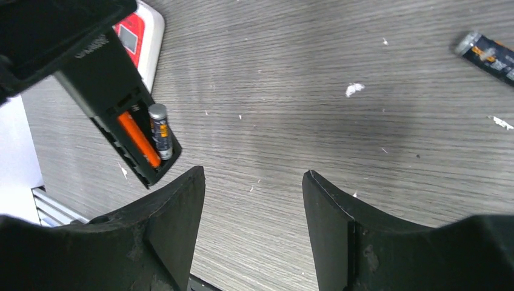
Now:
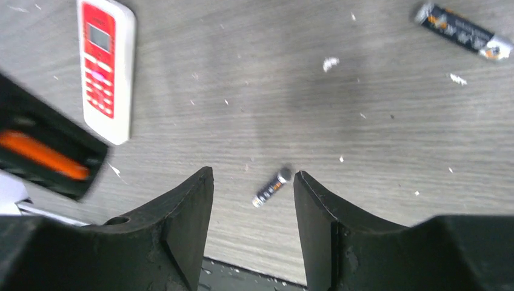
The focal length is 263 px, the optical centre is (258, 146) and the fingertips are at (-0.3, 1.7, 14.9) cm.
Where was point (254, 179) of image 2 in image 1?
[258, 202]
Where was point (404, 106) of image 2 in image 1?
[433, 145]
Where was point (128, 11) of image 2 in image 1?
[158, 16]
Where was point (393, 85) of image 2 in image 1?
[422, 121]
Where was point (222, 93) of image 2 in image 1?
[236, 107]
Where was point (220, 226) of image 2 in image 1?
[216, 247]
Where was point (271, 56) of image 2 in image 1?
[292, 74]
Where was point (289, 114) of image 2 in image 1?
[303, 138]
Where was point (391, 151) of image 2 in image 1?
[413, 195]
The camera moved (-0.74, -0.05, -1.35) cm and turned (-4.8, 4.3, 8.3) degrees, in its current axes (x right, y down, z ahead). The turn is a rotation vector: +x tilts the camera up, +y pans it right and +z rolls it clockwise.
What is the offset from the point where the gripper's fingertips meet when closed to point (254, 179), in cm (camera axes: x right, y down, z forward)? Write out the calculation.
In image 1: (258, 202)
Lens distortion: small
Corrected for the turn = (258, 202) rotated by (4.8, -4.3, -8.3) degrees = (245, 180)
Shift in x = 245 - 254 = -9 px, too small to triangulate
Depth by eye ~ 21.9 cm
Right of the camera = (x - centre x) * depth / focal length = (254 - 258) * 21.9 / 263 = -0.3 cm
Down from the camera = (y - centre y) * depth / focal length = (179 - 146) * 21.9 / 263 = 2.7 cm
Offset = (right, down, depth) - fingertips = (-0.3, 2.7, 21.9) - (-0.3, 1.7, 14.9) = (0.0, 1.0, 7.0) cm
Would closing now pinch that exact spot? no
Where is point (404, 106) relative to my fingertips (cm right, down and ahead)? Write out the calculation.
In image 1: (433, 145)
Lens distortion: small
Corrected for the turn = (433, 145) rotated by (4.8, -4.3, -8.3) degrees = (404, 101)
Shift in y = 101 - 106 = -5 px, too small to triangulate
Depth by eye ~ 14.7 cm
Right of the camera = (x - centre x) * depth / focal length = (404 - 258) * 14.7 / 263 = 8.2 cm
Down from the camera = (y - centre y) * depth / focal length = (106 - 146) * 14.7 / 263 = -2.2 cm
Offset = (right, down, depth) - fingertips = (8.2, -2.2, 14.7) - (-0.3, 1.7, 14.9) = (8.5, -3.9, -0.2) cm
Would closing now pinch that exact spot? no
